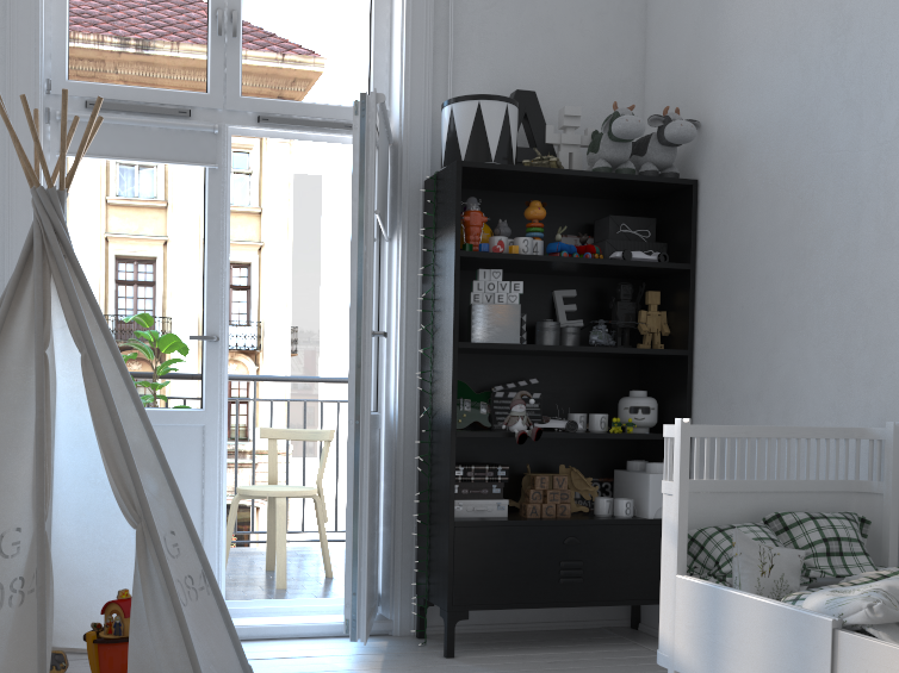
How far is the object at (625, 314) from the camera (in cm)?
392.3
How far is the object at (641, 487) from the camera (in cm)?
390.7
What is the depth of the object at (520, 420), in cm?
361.7
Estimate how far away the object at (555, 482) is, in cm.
390.8
